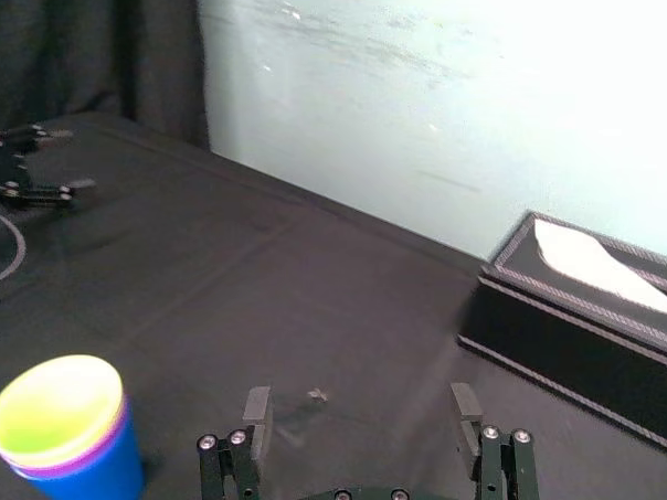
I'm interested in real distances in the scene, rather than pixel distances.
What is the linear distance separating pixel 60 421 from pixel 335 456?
0.19 m

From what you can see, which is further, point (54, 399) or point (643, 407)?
point (643, 407)

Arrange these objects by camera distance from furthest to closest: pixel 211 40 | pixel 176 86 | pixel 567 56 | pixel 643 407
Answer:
1. pixel 211 40
2. pixel 176 86
3. pixel 567 56
4. pixel 643 407

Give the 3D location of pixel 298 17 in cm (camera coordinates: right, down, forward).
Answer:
(-6.7, -44.7, 83.8)

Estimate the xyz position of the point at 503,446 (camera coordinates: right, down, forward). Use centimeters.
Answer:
(5.9, 6.8, 14.8)

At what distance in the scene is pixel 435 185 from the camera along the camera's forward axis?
0.83 metres

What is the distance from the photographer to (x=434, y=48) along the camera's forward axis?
2.329ft

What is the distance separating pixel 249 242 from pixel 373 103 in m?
0.43

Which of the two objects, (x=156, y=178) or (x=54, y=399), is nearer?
(x=54, y=399)

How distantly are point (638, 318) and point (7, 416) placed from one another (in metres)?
0.42

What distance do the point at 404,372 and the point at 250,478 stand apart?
0.897 ft

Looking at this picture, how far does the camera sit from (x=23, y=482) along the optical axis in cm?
29.8

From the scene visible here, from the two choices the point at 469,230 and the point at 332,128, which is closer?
the point at 469,230

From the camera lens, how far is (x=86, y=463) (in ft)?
0.74

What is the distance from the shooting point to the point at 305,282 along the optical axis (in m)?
0.49

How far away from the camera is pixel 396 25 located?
0.73 metres

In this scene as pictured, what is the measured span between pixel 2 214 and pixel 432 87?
2.189 ft

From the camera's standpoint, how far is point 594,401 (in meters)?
0.36

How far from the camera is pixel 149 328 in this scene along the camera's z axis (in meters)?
0.42

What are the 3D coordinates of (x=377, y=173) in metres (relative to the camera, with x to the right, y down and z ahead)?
(0.089, -0.157, 0.899)

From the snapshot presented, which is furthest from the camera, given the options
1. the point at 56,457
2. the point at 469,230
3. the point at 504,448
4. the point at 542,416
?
the point at 469,230

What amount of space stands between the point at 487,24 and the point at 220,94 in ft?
2.17

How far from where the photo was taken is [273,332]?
1.393ft
